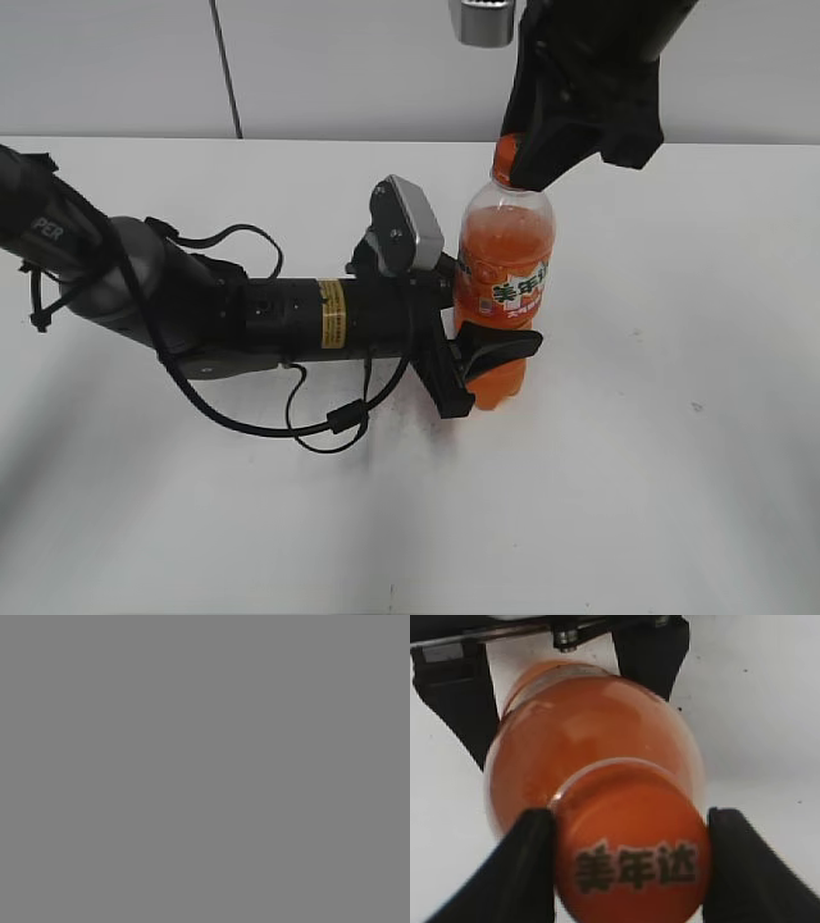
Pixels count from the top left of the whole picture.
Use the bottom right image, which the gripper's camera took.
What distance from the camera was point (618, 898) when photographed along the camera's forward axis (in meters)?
0.110

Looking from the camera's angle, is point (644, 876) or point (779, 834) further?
point (779, 834)

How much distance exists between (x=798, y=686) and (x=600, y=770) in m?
0.270

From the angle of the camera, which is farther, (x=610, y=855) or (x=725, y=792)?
(x=725, y=792)

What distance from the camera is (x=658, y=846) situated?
10.9cm

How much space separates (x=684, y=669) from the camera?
34.8 cm

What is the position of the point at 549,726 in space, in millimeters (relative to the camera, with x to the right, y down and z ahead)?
(-16, -10, 151)

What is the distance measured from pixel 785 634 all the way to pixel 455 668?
21.1 cm

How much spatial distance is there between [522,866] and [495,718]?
139mm

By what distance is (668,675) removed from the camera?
230mm

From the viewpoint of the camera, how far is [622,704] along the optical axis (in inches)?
6.11

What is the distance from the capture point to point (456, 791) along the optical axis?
33.9 cm

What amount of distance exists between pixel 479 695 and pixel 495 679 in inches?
4.49

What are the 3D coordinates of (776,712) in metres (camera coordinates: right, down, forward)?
(0.097, -0.034, 0.362)

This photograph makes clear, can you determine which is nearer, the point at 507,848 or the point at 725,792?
the point at 507,848

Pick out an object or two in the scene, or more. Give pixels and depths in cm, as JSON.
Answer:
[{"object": "cap", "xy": [632, 859], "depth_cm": 10.9}]

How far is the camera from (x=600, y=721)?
146mm

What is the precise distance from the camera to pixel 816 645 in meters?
0.357
